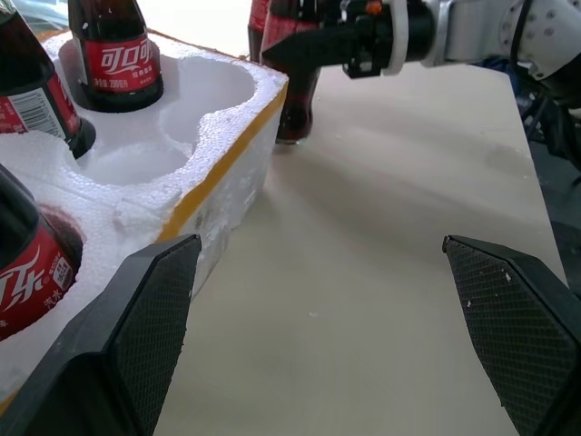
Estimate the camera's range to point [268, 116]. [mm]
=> Its depth is about 221 millimetres.
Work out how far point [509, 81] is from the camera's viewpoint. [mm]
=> It's 551 millimetres away.
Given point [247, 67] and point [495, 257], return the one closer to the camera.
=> Pretty sure it's point [495, 257].
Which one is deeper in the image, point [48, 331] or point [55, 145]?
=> Point [55, 145] is further.
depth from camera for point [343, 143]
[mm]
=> I'd say 359 millimetres.
